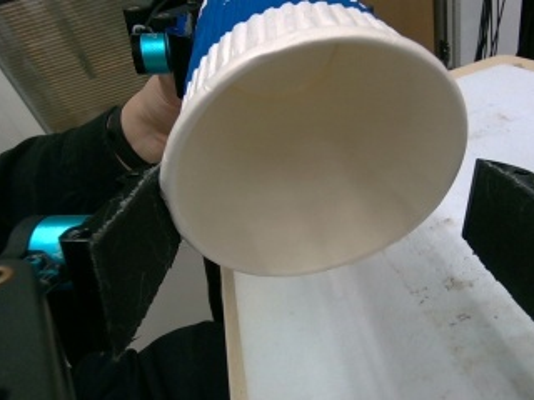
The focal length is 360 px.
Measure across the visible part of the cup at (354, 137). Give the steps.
Physical size ≈ 7.1 cm
Opposite edges: (171, 137), (466, 137)
Size in the image = 466 - 171 = 295 px
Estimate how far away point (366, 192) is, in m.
0.12
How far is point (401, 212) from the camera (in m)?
0.11
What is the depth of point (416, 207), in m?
0.11
